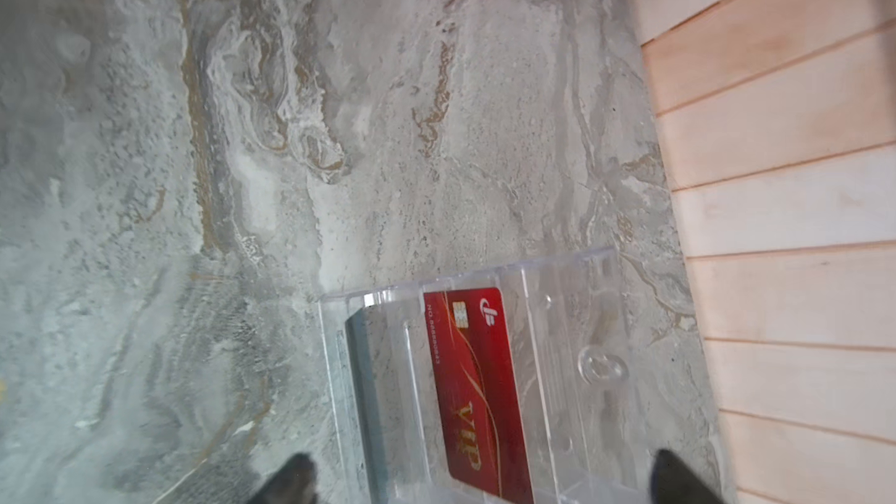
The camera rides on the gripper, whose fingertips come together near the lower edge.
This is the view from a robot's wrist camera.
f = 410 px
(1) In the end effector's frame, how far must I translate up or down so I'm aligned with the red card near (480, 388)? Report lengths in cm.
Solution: Move 4.6 centimetres down.
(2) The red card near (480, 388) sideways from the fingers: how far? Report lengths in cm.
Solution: About 0.3 centimetres to the left, I think.
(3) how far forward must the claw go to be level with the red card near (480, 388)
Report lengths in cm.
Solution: About 7.1 centimetres along the axis.
